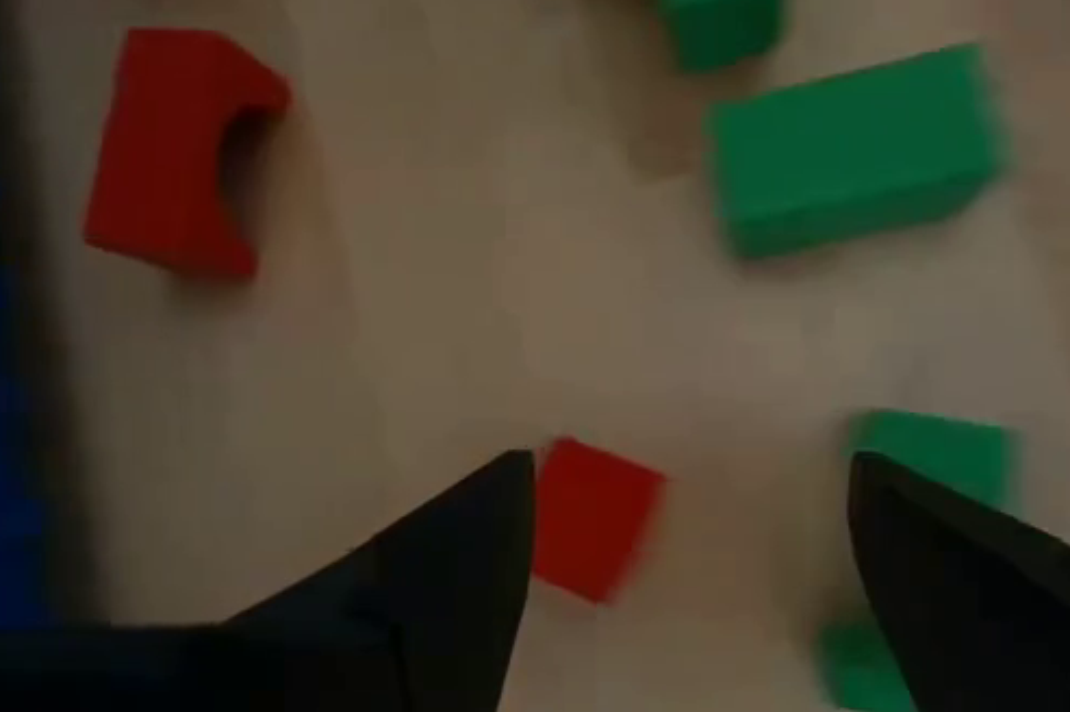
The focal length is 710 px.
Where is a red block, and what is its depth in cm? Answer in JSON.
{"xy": [591, 519], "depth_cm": 15.5}
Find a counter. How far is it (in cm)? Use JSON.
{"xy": [480, 287], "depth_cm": 18.9}
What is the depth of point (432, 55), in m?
0.202
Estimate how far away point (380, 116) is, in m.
0.201
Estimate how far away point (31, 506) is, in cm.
18.1
